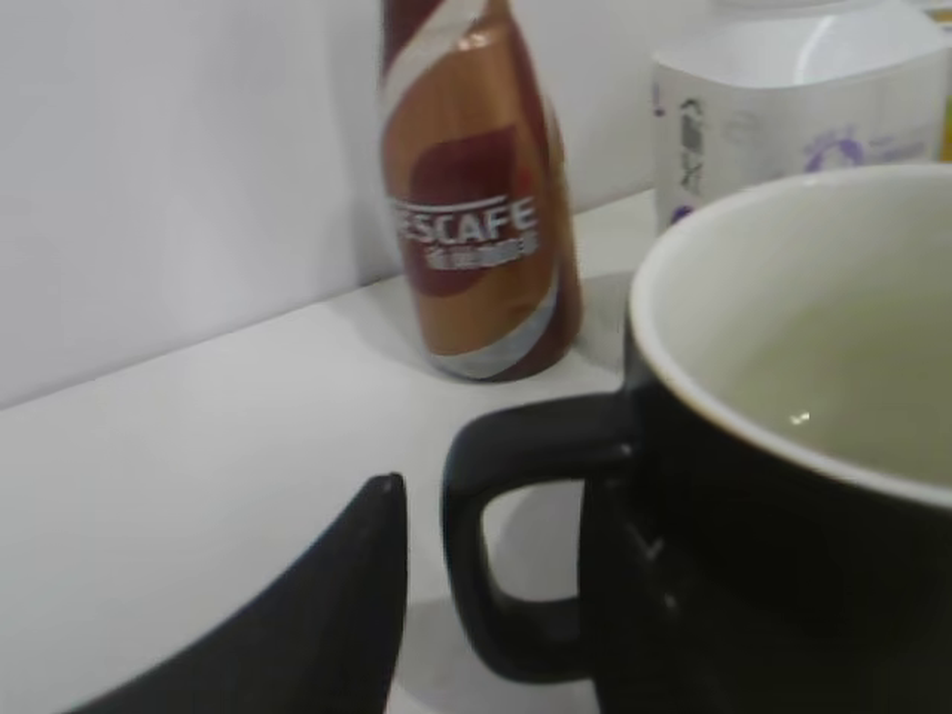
Swiping the small white bottle seen at (x=784, y=88) away from the gripper: right or left, from the camera's view?

right

Interpolating halfway from the brown coffee bottle seen at (x=473, y=156) toward the small white bottle seen at (x=784, y=88), is the new point to the right or left of where you started?

right

